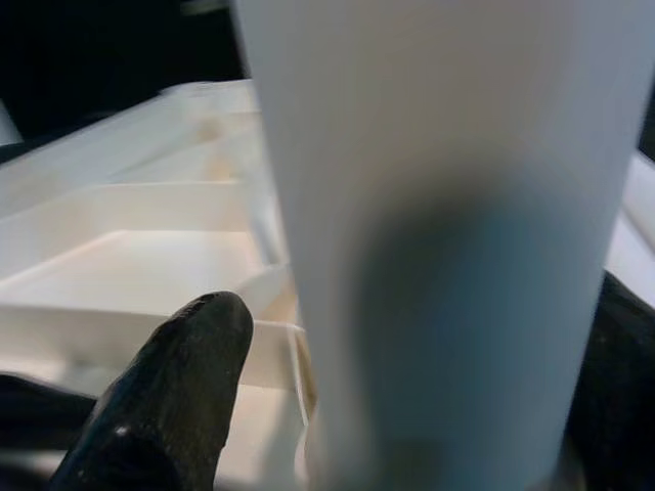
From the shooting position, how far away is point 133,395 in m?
0.061

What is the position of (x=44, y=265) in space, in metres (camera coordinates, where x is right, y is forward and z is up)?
(-0.173, 0.253, -0.015)

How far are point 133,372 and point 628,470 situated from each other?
0.072 metres

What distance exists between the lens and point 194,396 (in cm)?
7.0

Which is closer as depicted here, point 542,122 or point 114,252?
point 542,122

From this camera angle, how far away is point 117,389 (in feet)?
0.202

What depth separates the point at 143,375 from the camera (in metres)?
0.063

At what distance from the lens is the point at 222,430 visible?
0.256ft

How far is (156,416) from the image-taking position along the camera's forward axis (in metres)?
0.060

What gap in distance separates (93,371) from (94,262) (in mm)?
108

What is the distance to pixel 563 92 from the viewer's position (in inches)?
1.94

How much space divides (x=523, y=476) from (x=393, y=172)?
5.3 centimetres

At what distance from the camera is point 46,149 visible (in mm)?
343

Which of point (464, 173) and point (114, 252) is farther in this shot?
point (114, 252)

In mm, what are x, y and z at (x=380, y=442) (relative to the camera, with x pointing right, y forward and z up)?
(8, 64, -31)

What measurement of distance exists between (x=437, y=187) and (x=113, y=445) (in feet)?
0.180

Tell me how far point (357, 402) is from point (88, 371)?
0.154 meters

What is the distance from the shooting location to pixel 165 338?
7.0cm

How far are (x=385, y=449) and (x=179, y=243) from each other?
238 mm

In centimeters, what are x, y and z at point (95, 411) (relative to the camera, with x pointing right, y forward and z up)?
(-3.4, 6.0, -2.5)
